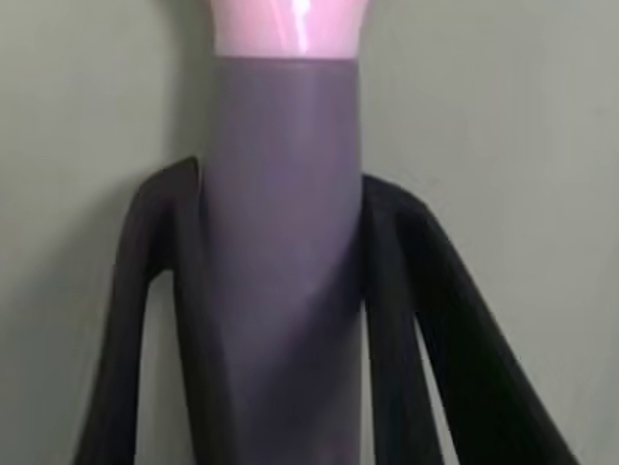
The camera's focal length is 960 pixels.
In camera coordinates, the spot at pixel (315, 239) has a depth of 10.8 centimeters.
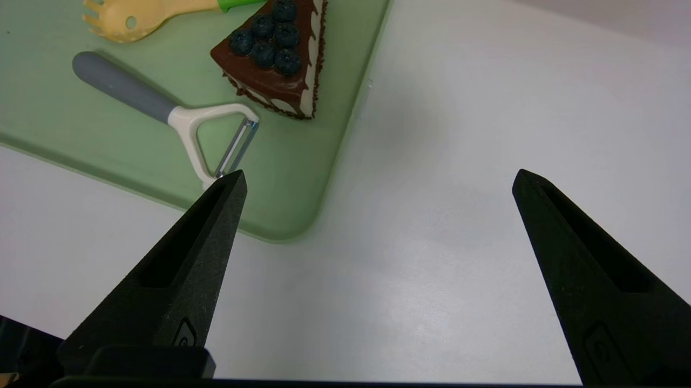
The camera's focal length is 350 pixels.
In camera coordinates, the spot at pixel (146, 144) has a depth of 27.7 centimeters.
